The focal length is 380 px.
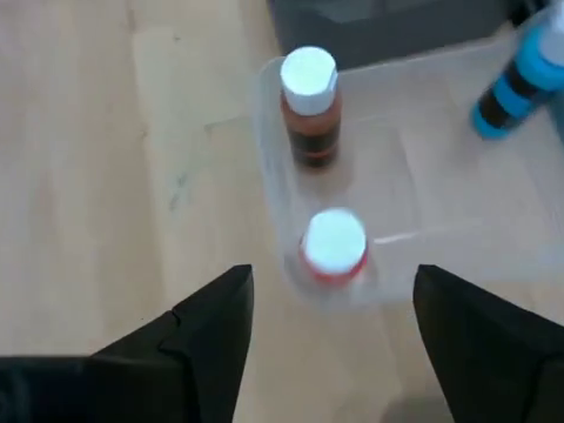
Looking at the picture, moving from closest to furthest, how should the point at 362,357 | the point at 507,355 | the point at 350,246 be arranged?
the point at 507,355 → the point at 350,246 → the point at 362,357

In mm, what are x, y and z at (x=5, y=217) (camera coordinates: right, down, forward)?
(-198, 5, 279)

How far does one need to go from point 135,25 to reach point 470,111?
0.27 meters

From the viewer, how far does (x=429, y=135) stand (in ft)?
0.87

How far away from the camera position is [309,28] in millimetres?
226

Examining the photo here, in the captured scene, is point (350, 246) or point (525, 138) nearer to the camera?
point (350, 246)

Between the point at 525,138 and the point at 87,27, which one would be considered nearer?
the point at 525,138

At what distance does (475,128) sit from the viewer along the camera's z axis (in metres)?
0.26

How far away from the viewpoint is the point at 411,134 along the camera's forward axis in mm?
266

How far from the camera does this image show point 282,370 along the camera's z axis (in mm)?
239

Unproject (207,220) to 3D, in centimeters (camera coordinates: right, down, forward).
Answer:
(-5.1, 0.6, 26.5)

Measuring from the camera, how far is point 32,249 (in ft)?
0.89

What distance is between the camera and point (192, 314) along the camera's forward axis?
2.92 inches

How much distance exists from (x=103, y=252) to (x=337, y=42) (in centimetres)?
21.0

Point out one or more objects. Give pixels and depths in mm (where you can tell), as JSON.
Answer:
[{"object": "clear bin", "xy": [434, 201]}, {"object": "red paint bottle", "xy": [331, 246], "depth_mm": 150}, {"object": "brown bottle", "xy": [309, 89], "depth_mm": 168}, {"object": "blue bottle", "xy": [529, 71], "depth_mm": 194}]

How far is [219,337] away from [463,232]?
21.7 cm

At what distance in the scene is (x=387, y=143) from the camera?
0.873 feet

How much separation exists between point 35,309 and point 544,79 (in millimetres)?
339
